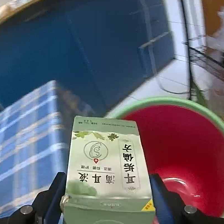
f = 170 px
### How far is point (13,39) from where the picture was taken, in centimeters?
about 61.1 centimeters

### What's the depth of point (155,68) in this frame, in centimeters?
about 128.6 centimeters

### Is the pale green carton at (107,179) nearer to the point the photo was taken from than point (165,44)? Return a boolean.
true

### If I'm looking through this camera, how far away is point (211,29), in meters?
about 0.874 meters

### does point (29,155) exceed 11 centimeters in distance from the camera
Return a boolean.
true

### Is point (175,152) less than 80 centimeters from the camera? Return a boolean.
true

